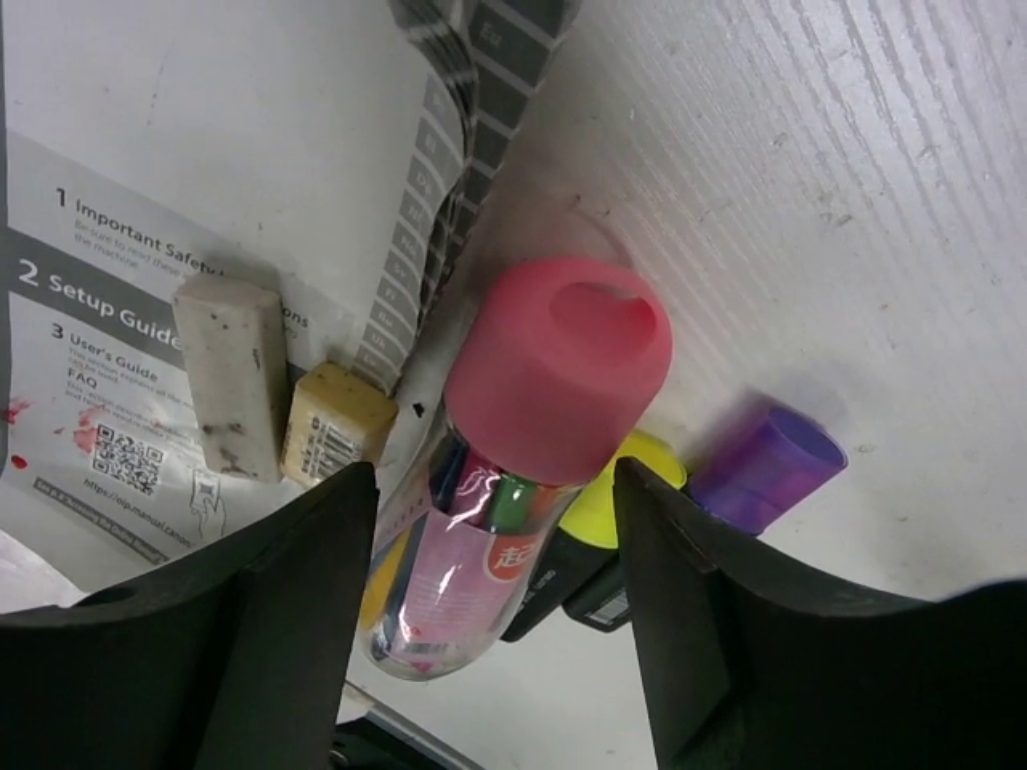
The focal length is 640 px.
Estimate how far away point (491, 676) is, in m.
0.27
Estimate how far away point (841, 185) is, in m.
0.13
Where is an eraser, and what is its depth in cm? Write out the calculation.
Position in the image: (227, 316)
Opposite edges: (190, 382), (286, 373)
Apparent size = sqrt((286 - 190)**2 + (382 - 373)**2) = 96 px
Physical size ~ 2.2 cm
Depth = focal length * physical size / apparent size = 640 * 2.2 / 96 = 14.7 cm
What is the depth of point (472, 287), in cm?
15.3
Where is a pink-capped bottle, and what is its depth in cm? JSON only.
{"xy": [562, 364], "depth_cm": 11.7}
